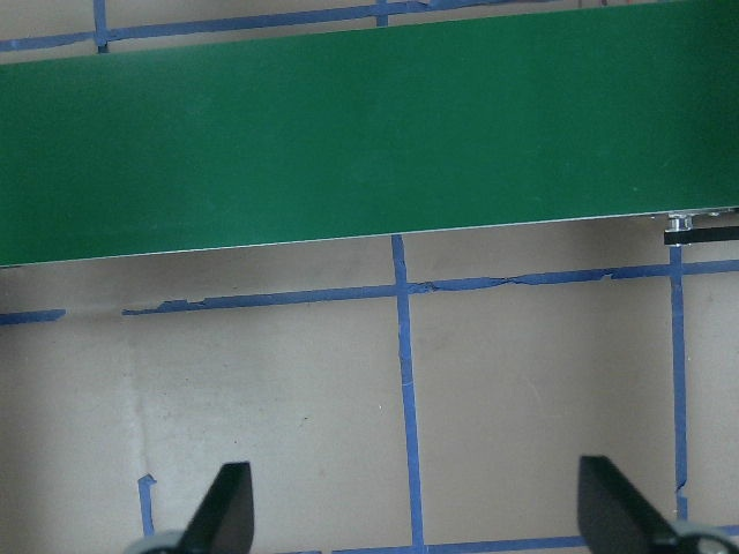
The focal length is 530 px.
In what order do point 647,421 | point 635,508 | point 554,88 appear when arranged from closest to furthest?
point 635,508 < point 554,88 < point 647,421

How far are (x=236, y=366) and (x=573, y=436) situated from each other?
311 millimetres

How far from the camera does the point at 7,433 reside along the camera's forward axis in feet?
1.616

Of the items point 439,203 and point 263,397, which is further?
point 263,397

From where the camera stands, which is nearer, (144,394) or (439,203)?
(439,203)

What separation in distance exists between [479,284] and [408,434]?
0.151 meters

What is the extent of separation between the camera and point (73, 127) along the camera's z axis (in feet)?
1.311

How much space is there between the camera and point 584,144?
0.392 meters

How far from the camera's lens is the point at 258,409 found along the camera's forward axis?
48.6cm

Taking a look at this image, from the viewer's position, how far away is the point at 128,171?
401 mm

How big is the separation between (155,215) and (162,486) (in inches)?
10.22

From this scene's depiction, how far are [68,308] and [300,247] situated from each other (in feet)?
0.715

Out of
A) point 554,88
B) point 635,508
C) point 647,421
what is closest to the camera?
point 635,508

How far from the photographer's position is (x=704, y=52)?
0.384 metres

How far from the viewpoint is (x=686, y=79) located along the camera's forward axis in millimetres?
386

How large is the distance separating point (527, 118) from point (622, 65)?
0.078m

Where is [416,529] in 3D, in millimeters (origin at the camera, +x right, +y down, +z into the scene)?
(39, 233, 492)

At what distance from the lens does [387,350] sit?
1.571 ft

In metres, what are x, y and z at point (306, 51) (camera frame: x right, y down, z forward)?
(-0.049, -0.165, 0.391)

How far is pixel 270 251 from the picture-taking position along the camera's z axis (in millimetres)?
474

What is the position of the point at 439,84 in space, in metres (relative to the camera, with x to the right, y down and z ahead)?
(0.048, -0.140, 0.391)

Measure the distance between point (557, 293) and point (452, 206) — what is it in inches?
5.70

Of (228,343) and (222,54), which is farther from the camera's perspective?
(228,343)
